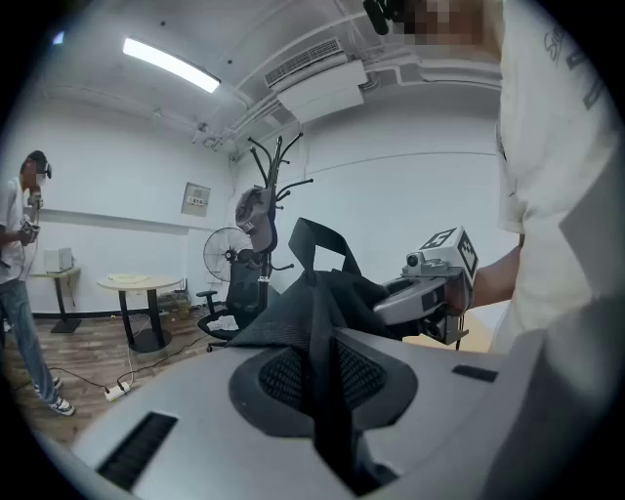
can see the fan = yes
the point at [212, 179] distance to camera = 2.44 m
